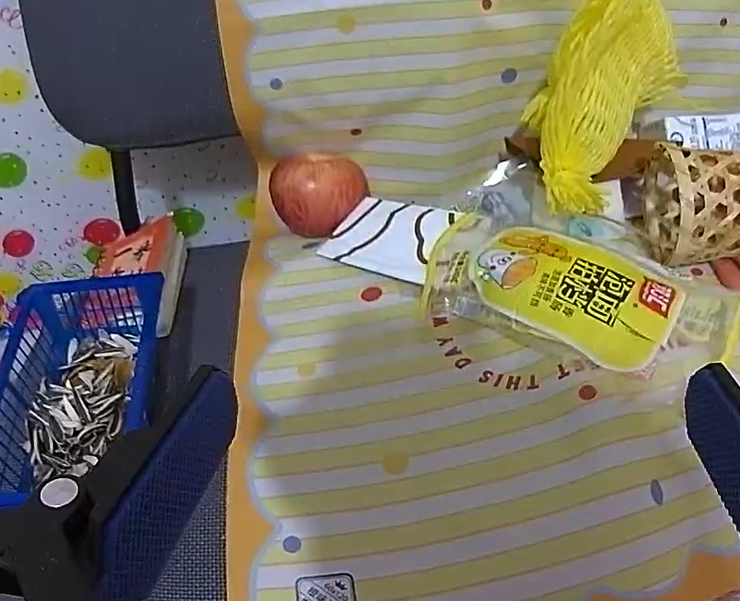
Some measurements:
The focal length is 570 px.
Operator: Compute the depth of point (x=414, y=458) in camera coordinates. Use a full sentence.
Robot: Measured from the camera, point (x=414, y=458) is 0.299 m away.
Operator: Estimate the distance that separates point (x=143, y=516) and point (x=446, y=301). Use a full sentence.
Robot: A straight line from point (x=143, y=516) to point (x=446, y=301) would be 0.311 m long.
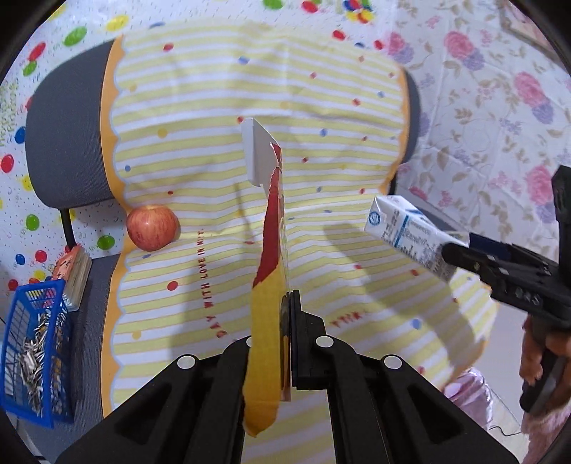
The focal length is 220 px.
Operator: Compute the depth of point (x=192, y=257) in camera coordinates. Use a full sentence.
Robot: Measured from the camera, point (x=192, y=257) is 0.275 m away.
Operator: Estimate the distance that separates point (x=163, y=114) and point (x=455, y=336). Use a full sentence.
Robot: A straight line from point (x=163, y=114) to point (x=455, y=336) would be 0.477 m long.
